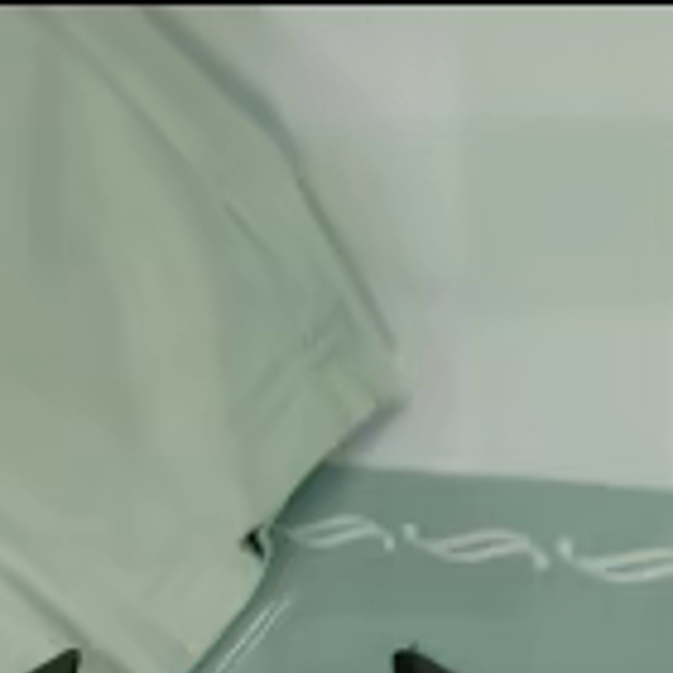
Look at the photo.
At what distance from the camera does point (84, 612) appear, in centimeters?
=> 32.4 centimeters
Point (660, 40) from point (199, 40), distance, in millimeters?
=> 95 millimeters
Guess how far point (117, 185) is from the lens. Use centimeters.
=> 26.9 centimeters
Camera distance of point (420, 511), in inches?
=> 10.3 inches
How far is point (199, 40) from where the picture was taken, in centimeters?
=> 25.0 centimeters
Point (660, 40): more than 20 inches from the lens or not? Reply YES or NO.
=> NO
